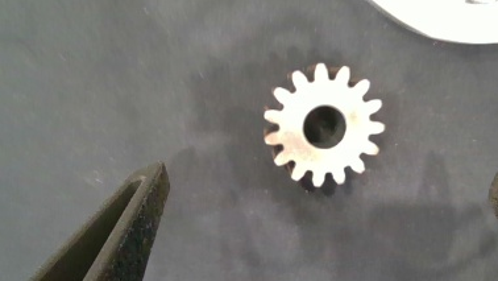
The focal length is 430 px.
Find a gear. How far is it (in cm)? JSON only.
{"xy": [327, 127], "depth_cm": 16.8}
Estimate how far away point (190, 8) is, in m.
0.16
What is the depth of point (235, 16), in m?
0.16
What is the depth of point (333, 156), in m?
0.15
